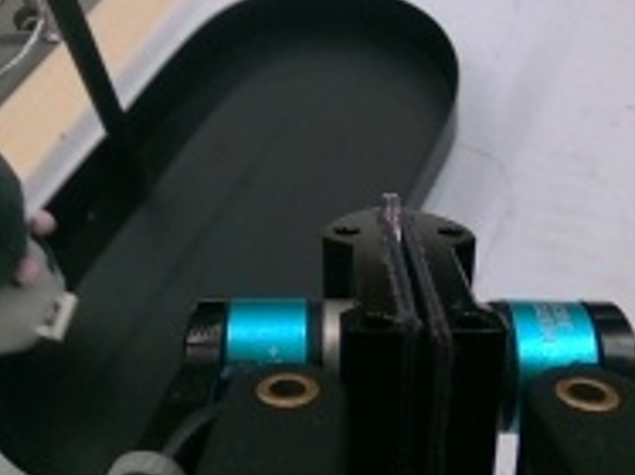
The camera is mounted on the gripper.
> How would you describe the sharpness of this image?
The image is somewhat blurry and low in resolution.
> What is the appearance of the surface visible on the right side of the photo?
It is a pale, whitish surface that appears mostly plain.
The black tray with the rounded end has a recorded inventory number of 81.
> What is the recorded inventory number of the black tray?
Inventory number 81
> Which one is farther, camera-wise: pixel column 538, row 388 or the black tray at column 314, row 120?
The black tray at column 314, row 120
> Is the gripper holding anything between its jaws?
No object is plainly visible between the jaws, which appear to be closed or nearly closed.
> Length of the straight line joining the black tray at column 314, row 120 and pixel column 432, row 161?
8.1 centimeters
